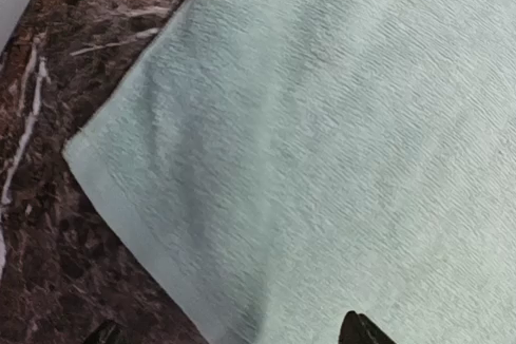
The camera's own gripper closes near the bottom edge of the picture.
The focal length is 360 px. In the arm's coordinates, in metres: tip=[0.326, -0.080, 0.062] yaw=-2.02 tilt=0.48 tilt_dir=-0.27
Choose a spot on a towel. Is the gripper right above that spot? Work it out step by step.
Towel: at (338, 136)
Going straight down, the gripper lands at: (246, 284)
Error right in the picture: about 0.037 m
Error up in the picture: about 0.059 m
Picture right, in the arm's axes = (cos(yaw), sin(yaw)) = (cos(-2.02), sin(-2.02)) = (-0.434, -0.901)
Picture up, in the arm's axes = (-sin(yaw), cos(yaw)) = (0.901, -0.434)
Move = error right * picture right + error up * picture up = 0.037 * (-0.434, -0.901) + 0.059 * (0.901, -0.434) = (0.037, -0.059) m
Target = tip + move = (0.326, -0.080) + (0.037, -0.059) = (0.363, -0.139) m
Length of the move = sqrt(0.037^2 + (-0.059)^2) = 0.070 m
Lined up (within 0.02 m)? 0.070 >= 0.02, so no
